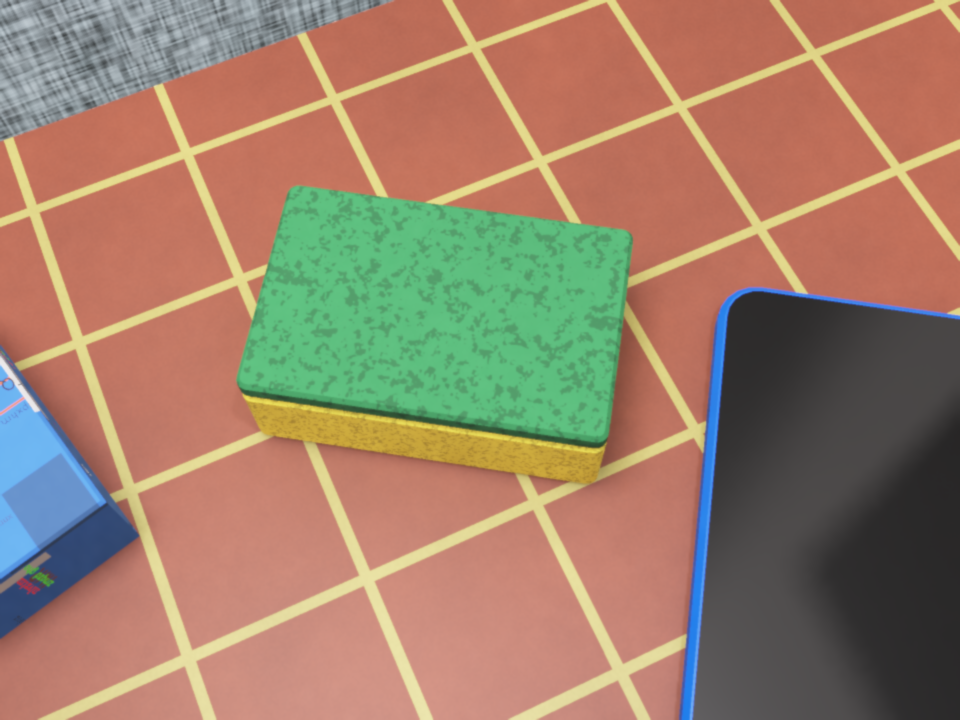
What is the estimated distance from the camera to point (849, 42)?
1.117 feet

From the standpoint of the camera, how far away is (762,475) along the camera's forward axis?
0.28 m

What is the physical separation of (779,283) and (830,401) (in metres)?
0.04

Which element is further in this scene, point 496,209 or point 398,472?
point 496,209

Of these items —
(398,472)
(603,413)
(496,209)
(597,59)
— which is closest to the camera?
(603,413)

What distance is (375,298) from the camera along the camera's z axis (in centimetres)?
27.0

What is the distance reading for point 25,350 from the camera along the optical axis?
0.30 metres

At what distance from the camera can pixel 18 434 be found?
0.26 meters

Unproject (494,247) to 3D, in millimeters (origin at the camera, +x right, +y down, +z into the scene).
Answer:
(3, -27, 276)

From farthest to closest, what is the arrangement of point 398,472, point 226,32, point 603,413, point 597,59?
point 226,32 > point 597,59 > point 398,472 > point 603,413

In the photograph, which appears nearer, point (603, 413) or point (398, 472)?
point (603, 413)

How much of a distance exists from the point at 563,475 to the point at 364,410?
0.172 feet

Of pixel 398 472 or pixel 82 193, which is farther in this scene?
pixel 82 193

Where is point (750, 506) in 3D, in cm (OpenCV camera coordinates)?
(6.4, 3.5, 27.3)

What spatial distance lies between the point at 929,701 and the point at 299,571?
0.15m

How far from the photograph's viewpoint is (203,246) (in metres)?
0.31

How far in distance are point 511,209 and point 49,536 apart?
0.15 m

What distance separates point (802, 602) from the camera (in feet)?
0.86

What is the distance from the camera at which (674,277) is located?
0.31 metres

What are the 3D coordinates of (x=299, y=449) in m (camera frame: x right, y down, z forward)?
(-0.045, 0.022, 0.288)

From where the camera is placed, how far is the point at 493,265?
27.3 cm

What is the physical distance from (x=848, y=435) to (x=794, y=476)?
1.8cm

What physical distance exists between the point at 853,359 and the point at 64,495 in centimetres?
19.1
